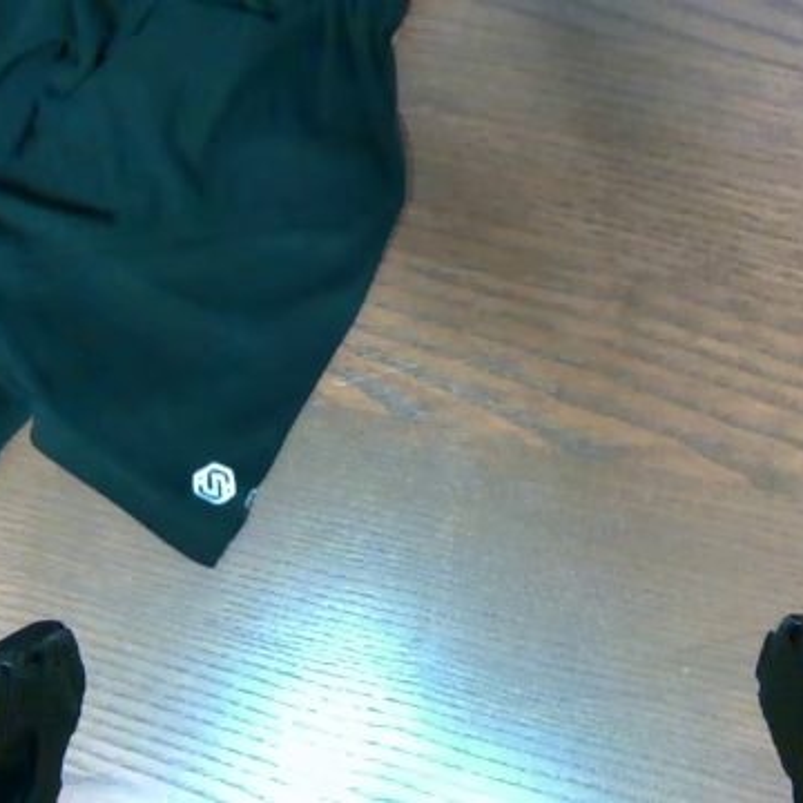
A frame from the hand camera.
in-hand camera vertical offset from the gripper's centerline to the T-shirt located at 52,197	Up by 1.3 centimeters
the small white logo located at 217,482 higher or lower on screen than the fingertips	Higher
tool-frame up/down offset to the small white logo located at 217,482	Down by 9.7 centimeters
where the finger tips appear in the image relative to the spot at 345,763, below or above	Above
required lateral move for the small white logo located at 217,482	Left
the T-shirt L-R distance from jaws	Left by 16.5 centimeters
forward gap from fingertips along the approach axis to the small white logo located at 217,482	19.5 centimeters
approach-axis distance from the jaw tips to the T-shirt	25.7 centimeters
